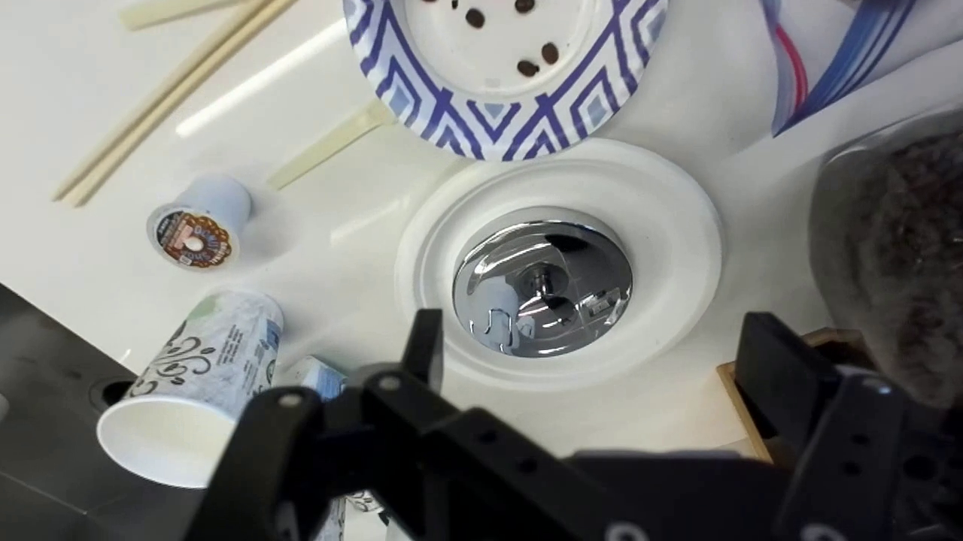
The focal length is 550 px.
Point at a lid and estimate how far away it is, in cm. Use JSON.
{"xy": [543, 276], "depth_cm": 39.3}
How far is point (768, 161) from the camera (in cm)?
34.8
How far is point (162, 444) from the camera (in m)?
0.336
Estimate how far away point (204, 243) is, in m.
0.316
